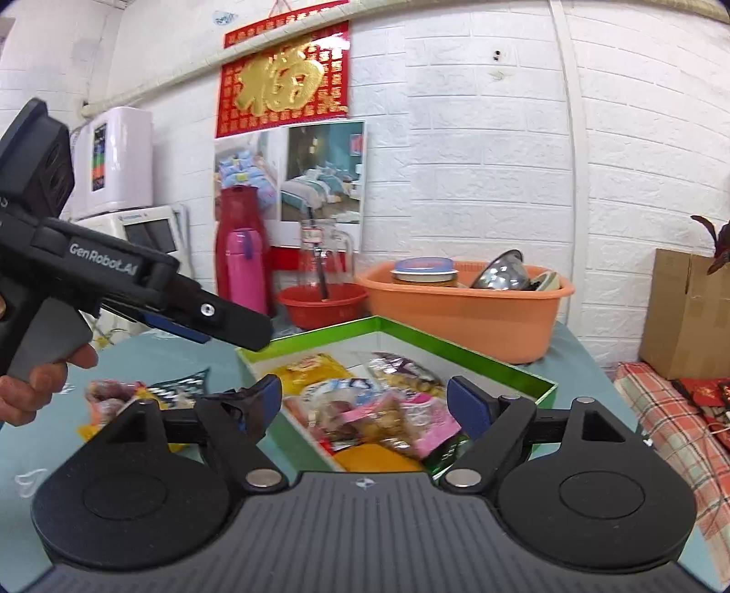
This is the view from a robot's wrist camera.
Q1. Say the depth of the spot at pixel [414, 24].
A1. The camera sees the spot at pixel [414, 24] at a depth of 0.572 m.

Q2. What's the distance from my viewpoint to the spot at pixel [392, 206]?
A2. Looking through the camera, the spot at pixel [392, 206] is about 0.694 m away.

Q3. Could you tell me how far apart the spot at pixel [392, 206] and the spot at pixel [592, 74] really are?
A3. Going straight from the spot at pixel [392, 206] to the spot at pixel [592, 74] covers 0.564 m.

